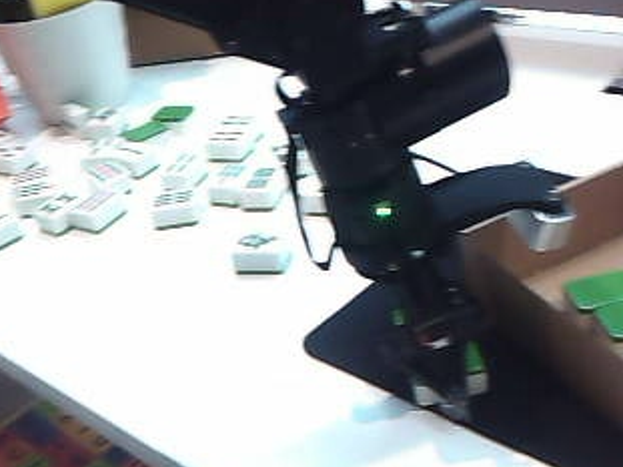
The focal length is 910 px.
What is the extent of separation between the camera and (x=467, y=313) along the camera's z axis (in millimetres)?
492

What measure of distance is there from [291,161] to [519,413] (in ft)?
0.675

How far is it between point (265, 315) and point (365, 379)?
113mm

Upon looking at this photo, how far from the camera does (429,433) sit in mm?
553

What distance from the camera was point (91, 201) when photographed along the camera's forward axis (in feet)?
2.806

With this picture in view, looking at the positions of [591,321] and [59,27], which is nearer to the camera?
[591,321]

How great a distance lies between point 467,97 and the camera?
0.488 metres

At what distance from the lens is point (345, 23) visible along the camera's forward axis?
0.451 metres

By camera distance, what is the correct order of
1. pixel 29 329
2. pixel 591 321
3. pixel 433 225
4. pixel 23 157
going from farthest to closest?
pixel 23 157 → pixel 29 329 → pixel 591 321 → pixel 433 225

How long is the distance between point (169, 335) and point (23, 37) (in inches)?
19.37

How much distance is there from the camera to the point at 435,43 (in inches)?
18.79

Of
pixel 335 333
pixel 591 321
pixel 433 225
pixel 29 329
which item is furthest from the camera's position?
pixel 29 329

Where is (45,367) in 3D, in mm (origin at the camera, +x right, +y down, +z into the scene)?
(-201, 101, 679)

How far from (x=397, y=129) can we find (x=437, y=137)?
0.408 m

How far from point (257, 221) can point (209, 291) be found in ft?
0.342

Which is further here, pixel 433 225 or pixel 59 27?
pixel 59 27

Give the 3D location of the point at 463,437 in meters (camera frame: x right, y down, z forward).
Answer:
(0.091, 0.122, 0.544)

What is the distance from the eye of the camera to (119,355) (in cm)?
67.5

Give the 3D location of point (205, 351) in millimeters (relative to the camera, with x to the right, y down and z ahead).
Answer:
(-78, 86, 660)

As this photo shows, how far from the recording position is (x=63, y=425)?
4.906ft

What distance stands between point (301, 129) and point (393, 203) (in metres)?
0.066

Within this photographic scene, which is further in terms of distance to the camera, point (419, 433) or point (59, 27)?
point (59, 27)

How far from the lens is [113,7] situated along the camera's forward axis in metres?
1.055
